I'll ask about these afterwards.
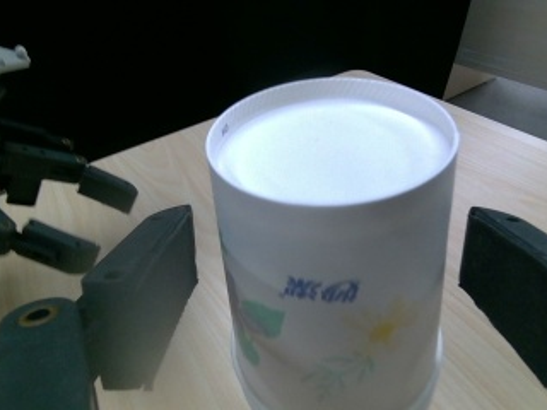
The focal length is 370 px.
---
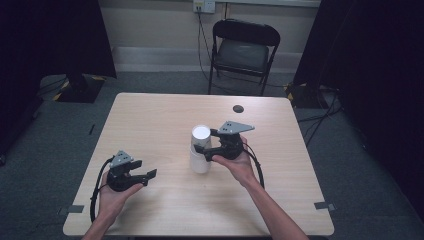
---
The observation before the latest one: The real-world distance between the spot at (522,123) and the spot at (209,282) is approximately 1770 mm.
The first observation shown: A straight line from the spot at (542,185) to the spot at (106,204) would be 376 mm long.
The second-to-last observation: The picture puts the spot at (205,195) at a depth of 375 mm.
